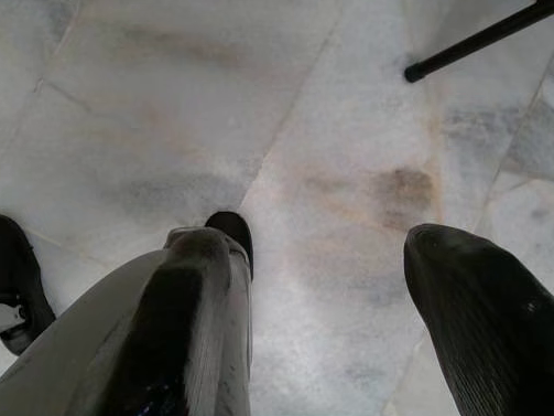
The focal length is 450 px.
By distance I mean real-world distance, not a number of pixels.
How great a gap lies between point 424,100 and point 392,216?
0.176m

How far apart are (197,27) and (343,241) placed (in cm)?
36.5

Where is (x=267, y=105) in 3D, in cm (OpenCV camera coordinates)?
(-1.4, -14.4, 62.9)

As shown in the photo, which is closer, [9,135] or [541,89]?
[9,135]

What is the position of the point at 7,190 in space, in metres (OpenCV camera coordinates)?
(-0.368, -0.024, 0.597)

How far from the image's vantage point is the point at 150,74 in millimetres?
616

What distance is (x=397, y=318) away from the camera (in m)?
0.642

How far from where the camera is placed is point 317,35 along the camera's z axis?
2.087ft

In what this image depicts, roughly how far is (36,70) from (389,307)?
0.594 meters

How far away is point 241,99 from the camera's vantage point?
0.626m

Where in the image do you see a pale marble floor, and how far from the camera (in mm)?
[282, 96], 631 mm

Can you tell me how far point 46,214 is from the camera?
60.2cm

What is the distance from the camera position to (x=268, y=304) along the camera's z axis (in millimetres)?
625

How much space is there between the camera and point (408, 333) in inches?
25.34

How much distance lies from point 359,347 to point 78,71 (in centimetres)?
55.2

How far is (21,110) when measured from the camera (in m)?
0.600
